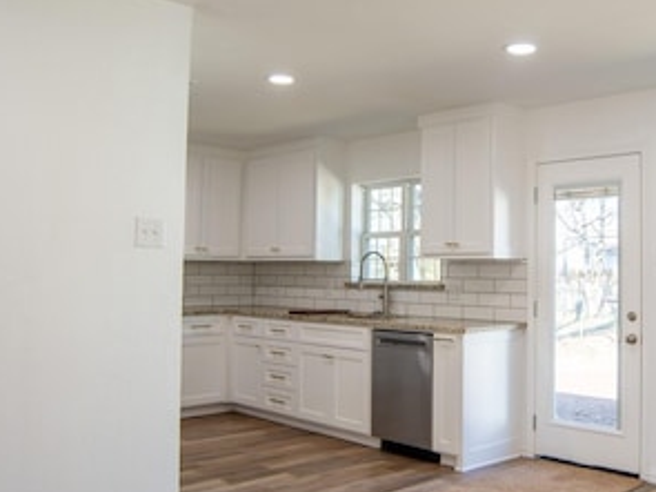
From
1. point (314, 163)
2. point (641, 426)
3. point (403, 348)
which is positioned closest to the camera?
point (641, 426)

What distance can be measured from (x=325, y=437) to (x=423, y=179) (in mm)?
2082

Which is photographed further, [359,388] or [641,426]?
[359,388]

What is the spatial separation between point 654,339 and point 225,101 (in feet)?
10.3

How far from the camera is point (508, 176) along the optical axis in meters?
4.70

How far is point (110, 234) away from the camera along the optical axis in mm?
3135

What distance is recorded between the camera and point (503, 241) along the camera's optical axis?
15.3 ft

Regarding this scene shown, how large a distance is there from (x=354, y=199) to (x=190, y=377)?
203 cm

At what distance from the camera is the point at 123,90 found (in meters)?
3.18

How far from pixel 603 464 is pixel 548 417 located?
1.63ft

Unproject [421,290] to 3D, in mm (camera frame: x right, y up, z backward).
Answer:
(747, -351, -5687)

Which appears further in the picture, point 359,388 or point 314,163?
point 314,163

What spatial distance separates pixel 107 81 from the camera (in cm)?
315

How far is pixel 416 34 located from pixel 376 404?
2.64 m

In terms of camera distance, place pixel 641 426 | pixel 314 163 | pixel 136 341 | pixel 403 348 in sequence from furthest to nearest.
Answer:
1. pixel 314 163
2. pixel 403 348
3. pixel 641 426
4. pixel 136 341

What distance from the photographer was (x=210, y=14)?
133 inches

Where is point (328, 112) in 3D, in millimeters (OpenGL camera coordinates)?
(24, 949, -5285)

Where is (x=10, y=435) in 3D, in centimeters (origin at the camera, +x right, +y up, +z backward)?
(-112, -69, -291)

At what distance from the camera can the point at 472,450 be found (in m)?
4.51

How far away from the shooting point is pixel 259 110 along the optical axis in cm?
529

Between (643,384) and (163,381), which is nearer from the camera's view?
(163,381)

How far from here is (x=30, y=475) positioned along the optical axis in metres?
2.95

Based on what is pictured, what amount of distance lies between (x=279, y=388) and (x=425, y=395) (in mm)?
1648
